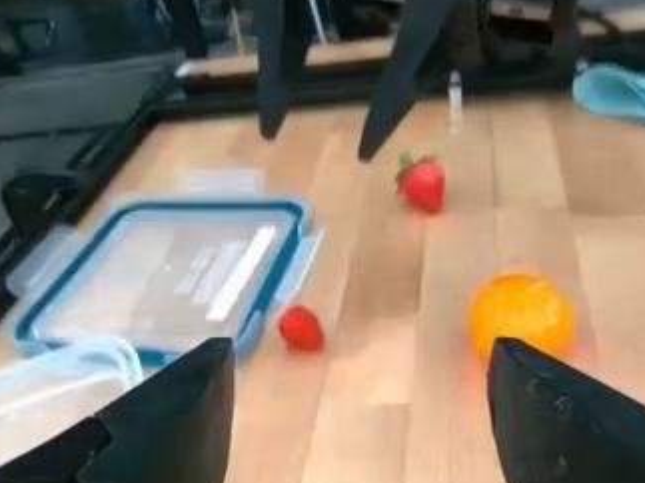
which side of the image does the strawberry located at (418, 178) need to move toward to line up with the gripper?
Left.
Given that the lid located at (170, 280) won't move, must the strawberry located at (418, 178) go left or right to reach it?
Left.
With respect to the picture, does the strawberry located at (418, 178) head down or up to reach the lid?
Down.
